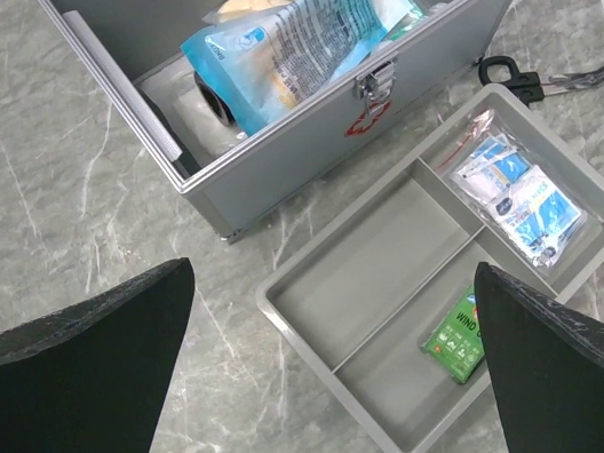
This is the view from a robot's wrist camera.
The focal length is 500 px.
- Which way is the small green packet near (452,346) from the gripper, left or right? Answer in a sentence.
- The small green packet near (452,346) is positioned to the gripper's right.
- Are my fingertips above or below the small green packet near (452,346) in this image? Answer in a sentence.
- In the image, the fingertips are above the small green packet near (452,346).
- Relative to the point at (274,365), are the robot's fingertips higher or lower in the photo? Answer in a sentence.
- In the photo, the robot's fingertips appear higher than the point at (274,365).
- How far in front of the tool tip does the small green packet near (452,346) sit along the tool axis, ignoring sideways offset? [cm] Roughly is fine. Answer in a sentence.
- Along the gripper's pointing direction, the small green packet near (452,346) lies ahead of the fingertips by 6 cm.
